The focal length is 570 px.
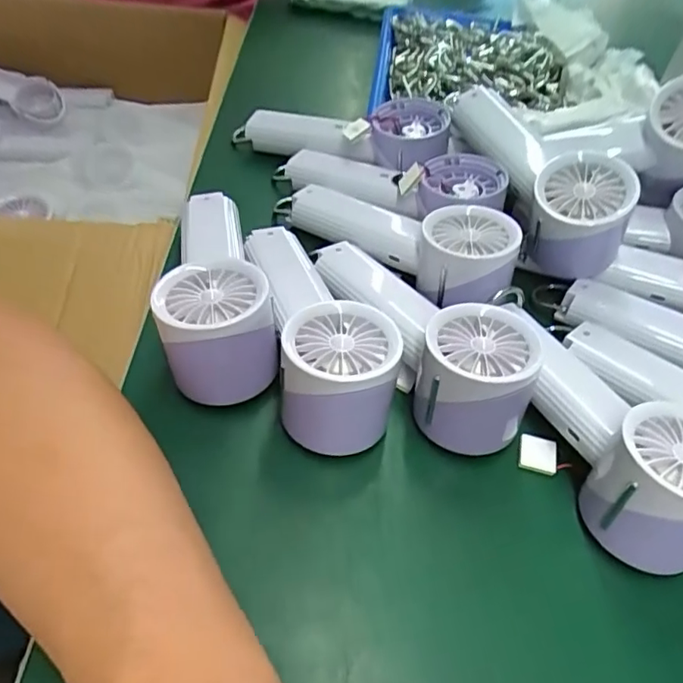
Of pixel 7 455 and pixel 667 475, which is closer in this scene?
pixel 7 455

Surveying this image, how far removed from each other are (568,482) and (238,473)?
0.18m

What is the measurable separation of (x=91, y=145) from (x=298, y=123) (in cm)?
39.0

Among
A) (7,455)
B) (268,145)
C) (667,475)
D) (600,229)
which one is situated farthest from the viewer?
(268,145)

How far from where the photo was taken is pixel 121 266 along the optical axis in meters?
0.44

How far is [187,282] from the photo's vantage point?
1.031 feet

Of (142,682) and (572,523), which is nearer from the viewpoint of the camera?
(142,682)

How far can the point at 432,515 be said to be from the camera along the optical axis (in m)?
0.31

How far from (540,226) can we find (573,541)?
19.5 centimetres

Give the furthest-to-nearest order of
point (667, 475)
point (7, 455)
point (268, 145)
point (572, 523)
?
point (268, 145), point (572, 523), point (667, 475), point (7, 455)

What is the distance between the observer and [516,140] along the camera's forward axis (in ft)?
1.75

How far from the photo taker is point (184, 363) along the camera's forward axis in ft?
0.99

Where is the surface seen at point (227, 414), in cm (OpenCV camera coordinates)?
(-6.6, 4.2, 32.6)

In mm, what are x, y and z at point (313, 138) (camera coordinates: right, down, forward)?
(-23, -168, 470)

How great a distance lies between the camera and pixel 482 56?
0.58m

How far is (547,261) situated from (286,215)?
194 mm

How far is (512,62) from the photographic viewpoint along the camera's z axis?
590 mm

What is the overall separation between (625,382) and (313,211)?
0.806 ft

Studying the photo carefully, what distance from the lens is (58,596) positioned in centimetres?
19.4

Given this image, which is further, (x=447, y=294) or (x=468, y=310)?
(x=447, y=294)

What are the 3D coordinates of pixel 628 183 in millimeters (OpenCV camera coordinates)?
(184, -101, 363)

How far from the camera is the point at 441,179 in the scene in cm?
42.4

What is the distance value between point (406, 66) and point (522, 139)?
17.1 centimetres
